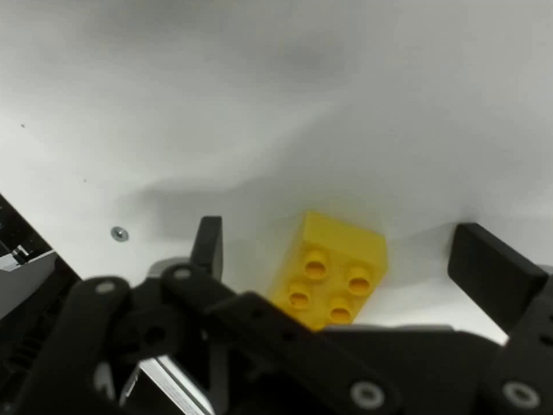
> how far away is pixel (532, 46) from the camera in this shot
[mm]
about 124 millimetres
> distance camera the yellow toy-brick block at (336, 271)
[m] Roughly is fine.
about 0.15 metres
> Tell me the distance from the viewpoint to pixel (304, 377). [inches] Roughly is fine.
about 3 inches
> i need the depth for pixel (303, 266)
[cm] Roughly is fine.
about 15 centimetres
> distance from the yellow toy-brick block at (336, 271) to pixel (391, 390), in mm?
about 85 millimetres
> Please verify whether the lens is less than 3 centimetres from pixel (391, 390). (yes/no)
no
